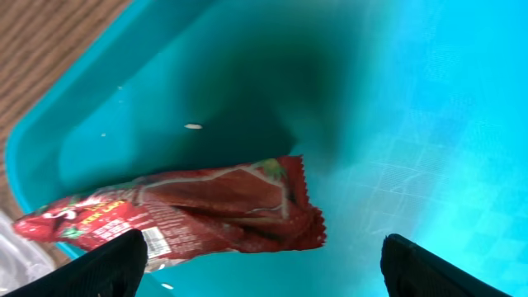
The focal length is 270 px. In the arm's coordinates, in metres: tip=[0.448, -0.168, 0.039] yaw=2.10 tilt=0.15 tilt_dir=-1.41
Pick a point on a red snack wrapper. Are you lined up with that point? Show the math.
Red snack wrapper: at (202, 211)
Spot straight below the gripper: (267, 222)
Error right in the image ≈ -0.027 m
Error up in the image ≈ 0.002 m
Image right, in the arm's axes = (cos(yaw), sin(yaw)) = (cos(2.10), sin(2.10)) = (-0.505, 0.863)
Image up, in the arm's axes = (-sin(yaw), cos(yaw)) = (-0.863, -0.505)
Move = error right · image right + error up · image up = -0.027 · (-0.505, 0.863) + 0.002 · (-0.863, -0.505) = (0.012, -0.024) m
New position = tip + move = (0.448, -0.168) + (0.012, -0.024) = (0.460, -0.192) m
Distance to move = √(0.012² + (-0.024)²) = 0.027 m
Lined up (within 0.02 m)? 0.027 ≥ 0.02, so no
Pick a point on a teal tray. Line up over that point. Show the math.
Teal tray: at (374, 86)
Spot straight below the gripper: (267, 222)
Error right in the image ≈ 0.040 m
Error up in the image ≈ 0.051 m
Image right, in the arm's axes = (cos(yaw), sin(yaw)) = (cos(2.10), sin(2.10)) = (-0.505, 0.863)
Image up, in the arm's axes = (-sin(yaw), cos(yaw)) = (-0.863, -0.505)
Move = error right · image right + error up · image up = 0.040 · (-0.505, 0.863) + 0.051 · (-0.863, -0.505) = (-0.064, 0.009) m
New position = tip + move = (0.448, -0.168) + (-0.064, 0.009) = (0.384, -0.159) m
Distance to move = √((-0.064)² + 0.009²) = 0.065 m
Lined up already (within 0.02 m)? 0.065 ≥ 0.02, so no
